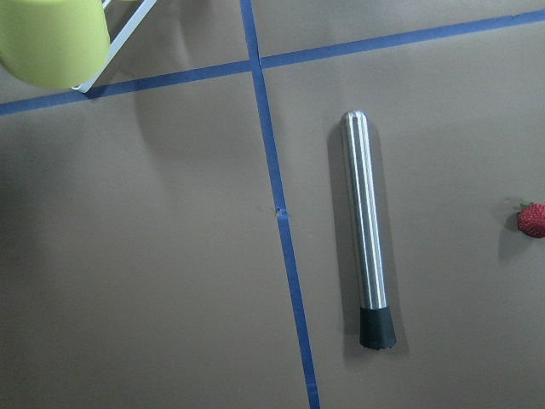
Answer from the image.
the surface at [202, 23] camera range - 34.9 centimeters
the surface at [5, 319] depth (from camera) - 36.5 centimeters
the surface at [338, 60] z distance from camera - 35.2 centimeters
the surface at [445, 331] z-depth - 37.1 centimeters
